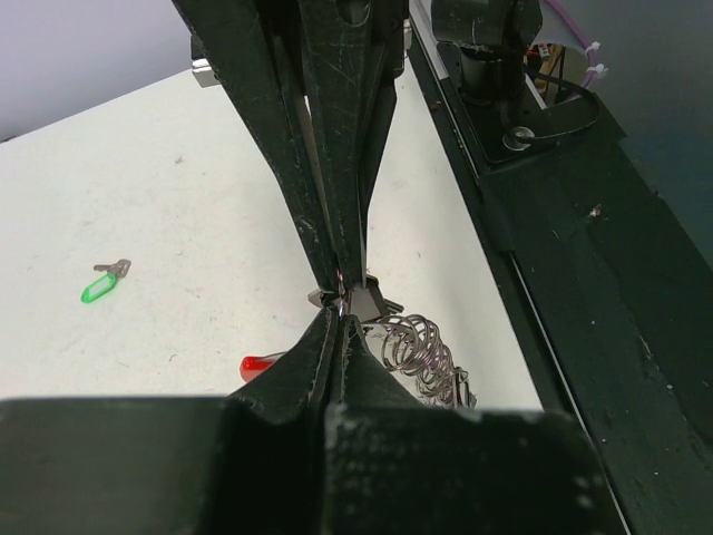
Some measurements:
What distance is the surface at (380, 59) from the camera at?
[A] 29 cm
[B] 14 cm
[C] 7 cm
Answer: B
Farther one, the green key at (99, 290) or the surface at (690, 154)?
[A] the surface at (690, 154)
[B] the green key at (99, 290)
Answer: B
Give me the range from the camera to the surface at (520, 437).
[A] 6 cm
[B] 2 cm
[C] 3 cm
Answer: C
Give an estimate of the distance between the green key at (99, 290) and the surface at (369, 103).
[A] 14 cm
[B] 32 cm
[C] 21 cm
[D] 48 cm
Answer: D
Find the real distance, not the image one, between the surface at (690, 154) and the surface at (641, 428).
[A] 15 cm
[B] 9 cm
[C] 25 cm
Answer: C
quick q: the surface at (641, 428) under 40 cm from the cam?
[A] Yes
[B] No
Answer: A
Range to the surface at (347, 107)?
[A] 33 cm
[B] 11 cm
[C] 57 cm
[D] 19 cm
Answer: B
